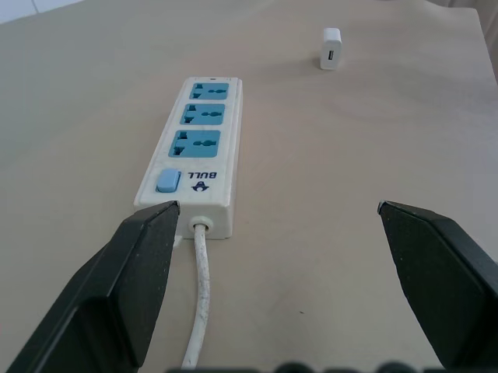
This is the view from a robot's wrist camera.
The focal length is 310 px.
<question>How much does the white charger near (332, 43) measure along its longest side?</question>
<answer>0.049 m</answer>
